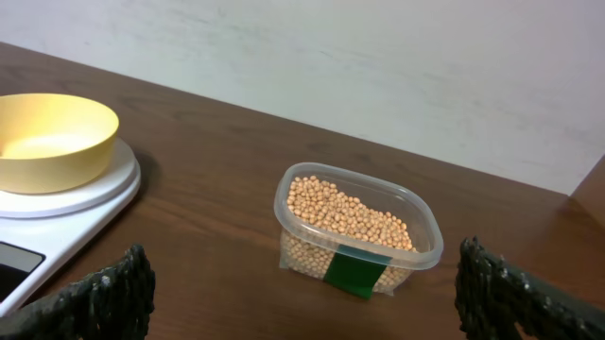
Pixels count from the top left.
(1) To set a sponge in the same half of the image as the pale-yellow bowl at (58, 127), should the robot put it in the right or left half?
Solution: left
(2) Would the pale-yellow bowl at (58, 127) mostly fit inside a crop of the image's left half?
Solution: yes
